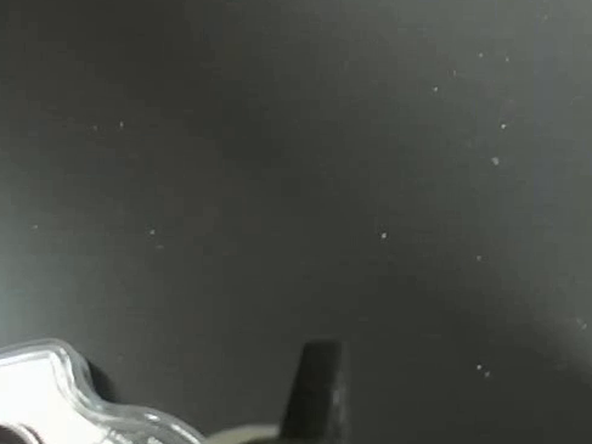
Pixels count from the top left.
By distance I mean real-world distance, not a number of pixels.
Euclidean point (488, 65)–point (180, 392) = 14.4 centimetres
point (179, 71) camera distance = 28.6 centimetres
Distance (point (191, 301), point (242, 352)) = 2.1 centimetres
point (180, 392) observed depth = 25.3 centimetres
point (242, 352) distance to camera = 25.7 centimetres
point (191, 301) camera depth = 26.2 centimetres
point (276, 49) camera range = 29.0 centimetres
